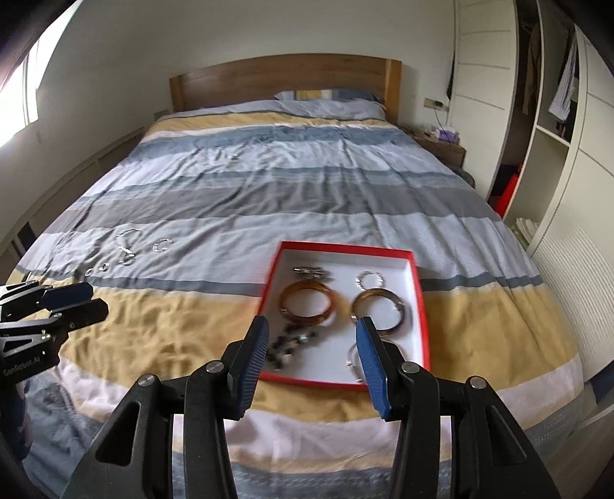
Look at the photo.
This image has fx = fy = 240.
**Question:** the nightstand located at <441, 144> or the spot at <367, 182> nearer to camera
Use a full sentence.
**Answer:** For the nightstand located at <441, 144> versus the spot at <367, 182>, closer to the camera is the spot at <367, 182>.

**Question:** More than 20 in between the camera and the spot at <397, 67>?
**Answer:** yep

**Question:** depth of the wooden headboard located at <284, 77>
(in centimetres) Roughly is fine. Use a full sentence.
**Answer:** The depth of the wooden headboard located at <284, 77> is 135 cm.

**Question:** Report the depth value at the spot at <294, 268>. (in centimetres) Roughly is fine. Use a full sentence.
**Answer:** The distance from the camera to the spot at <294, 268> is 35 cm.

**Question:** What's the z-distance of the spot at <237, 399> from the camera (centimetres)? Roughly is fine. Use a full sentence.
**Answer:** Relative to the camera, the spot at <237, 399> sits at a depth of 6 cm.

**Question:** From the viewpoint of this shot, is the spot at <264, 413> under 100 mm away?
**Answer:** nope

